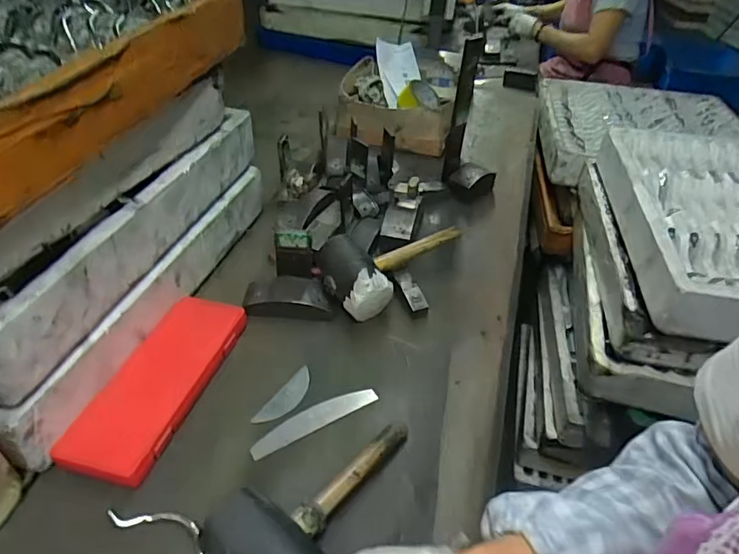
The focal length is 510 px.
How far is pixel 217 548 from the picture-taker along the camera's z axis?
430 millimetres

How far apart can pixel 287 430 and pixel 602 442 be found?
664 millimetres

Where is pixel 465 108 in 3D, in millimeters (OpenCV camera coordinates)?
(193, -339, 1014)

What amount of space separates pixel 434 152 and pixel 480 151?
0.114m

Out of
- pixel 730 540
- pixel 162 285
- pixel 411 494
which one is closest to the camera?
pixel 730 540

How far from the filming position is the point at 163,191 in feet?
2.107

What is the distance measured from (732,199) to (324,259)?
2.429ft

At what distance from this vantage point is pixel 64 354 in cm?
53.7

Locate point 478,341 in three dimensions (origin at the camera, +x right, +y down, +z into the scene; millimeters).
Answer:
(158, 94, 732)

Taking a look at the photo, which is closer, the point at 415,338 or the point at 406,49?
the point at 415,338

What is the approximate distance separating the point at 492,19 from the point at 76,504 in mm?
2250

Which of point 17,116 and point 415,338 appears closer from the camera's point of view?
point 17,116

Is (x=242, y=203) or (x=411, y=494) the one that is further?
(x=242, y=203)

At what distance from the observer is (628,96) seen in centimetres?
166.0

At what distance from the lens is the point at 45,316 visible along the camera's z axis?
1.638 feet

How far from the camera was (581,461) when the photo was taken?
43.48 inches

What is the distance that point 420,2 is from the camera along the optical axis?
157.7 centimetres

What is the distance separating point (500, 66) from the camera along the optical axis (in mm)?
1951

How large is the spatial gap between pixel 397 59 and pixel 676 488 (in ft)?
4.026

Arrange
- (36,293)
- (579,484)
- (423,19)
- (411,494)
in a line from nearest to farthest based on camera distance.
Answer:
(579,484)
(36,293)
(411,494)
(423,19)

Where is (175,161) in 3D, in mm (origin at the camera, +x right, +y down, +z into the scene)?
(-256, -153, 684)

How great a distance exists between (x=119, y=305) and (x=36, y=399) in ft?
0.444

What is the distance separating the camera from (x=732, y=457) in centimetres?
30.5
